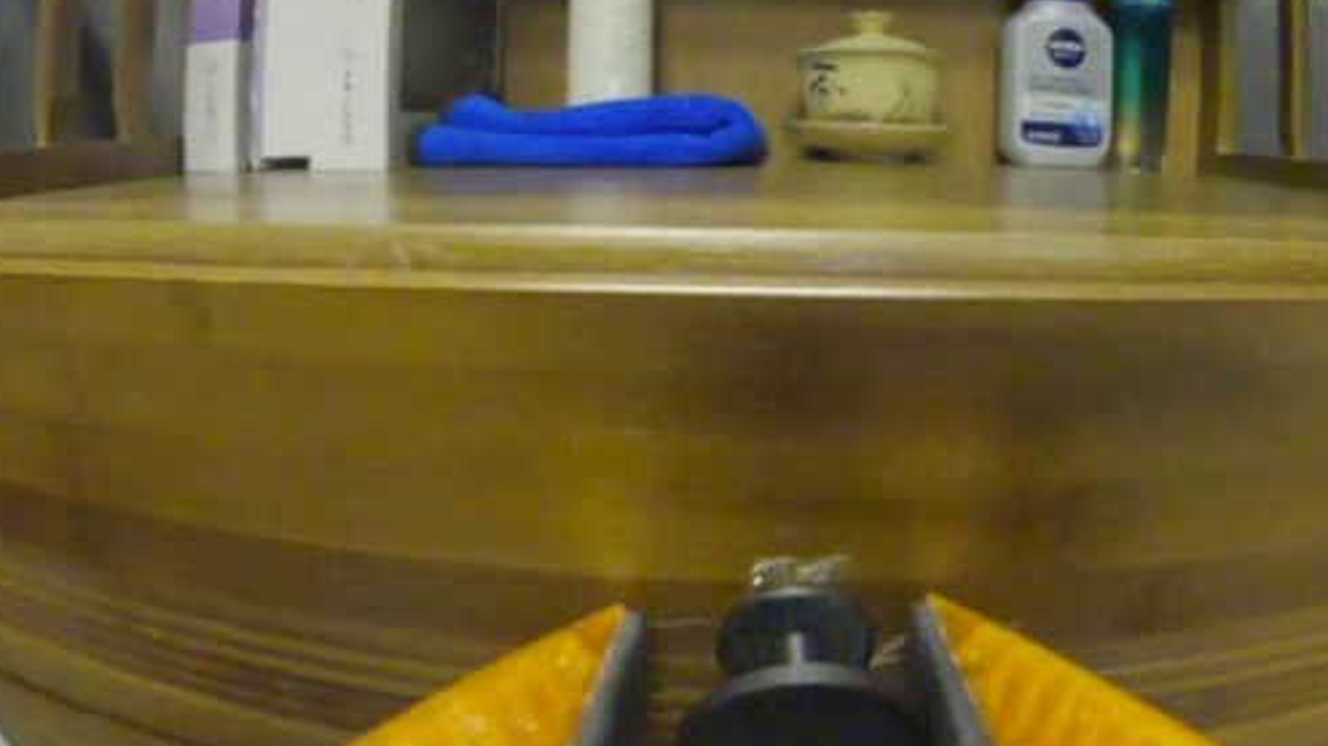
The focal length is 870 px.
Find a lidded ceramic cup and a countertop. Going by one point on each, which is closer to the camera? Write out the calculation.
Lidded ceramic cup: pixel (870, 87), depth ≈ 39.8 cm
Countertop: pixel (755, 224), depth ≈ 15.8 cm
Compare the depths: 15.8 < 39.8
Closer to the camera: countertop
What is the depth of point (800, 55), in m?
0.412
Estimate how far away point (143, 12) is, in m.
0.273
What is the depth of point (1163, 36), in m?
0.448
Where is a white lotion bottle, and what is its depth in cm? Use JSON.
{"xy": [1053, 71], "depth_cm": 43.9}
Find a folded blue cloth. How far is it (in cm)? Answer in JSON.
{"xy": [591, 135], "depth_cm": 33.3}
